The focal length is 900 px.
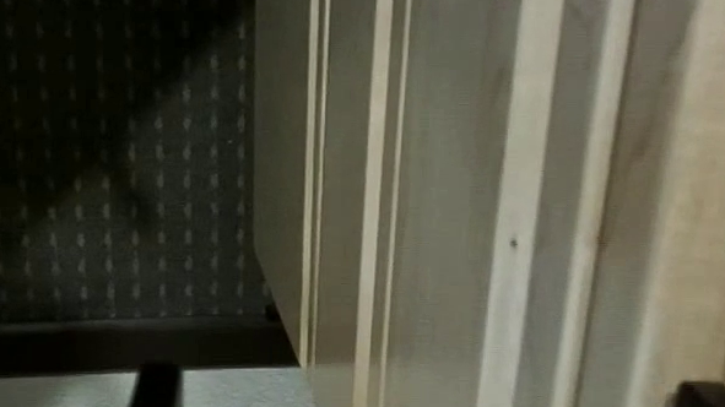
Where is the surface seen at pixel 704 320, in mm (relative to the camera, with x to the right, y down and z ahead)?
(61, 21, 167)

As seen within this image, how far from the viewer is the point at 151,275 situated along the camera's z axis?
86.6 cm

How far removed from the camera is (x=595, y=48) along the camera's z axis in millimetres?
185

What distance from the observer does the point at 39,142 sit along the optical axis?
811 millimetres

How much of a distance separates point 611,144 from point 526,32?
4.9cm

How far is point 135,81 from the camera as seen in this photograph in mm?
817

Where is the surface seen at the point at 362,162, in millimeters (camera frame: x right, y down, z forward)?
(-1, -17, 382)

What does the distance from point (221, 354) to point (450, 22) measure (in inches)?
25.89

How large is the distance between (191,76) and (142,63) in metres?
0.045

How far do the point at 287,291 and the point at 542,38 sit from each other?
40.3 centimetres

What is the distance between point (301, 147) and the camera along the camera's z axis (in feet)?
1.769

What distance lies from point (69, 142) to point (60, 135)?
1.0cm

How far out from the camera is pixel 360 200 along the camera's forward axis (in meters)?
0.387

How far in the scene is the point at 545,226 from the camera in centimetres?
20.9

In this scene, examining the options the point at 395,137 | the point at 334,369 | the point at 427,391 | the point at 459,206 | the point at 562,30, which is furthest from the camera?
the point at 334,369

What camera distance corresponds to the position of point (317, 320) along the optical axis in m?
0.496

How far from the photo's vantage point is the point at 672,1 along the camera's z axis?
0.523 feet

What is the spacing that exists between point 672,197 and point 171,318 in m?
0.769

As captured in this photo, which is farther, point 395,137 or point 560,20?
point 395,137

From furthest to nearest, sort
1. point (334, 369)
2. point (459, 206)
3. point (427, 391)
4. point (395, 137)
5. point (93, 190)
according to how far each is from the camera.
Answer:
1. point (93, 190)
2. point (334, 369)
3. point (395, 137)
4. point (427, 391)
5. point (459, 206)

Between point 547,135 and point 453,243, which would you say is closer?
point 547,135

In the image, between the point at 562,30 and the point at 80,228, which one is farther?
the point at 80,228

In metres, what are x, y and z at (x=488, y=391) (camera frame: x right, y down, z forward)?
(0.034, 0.051, 0.243)
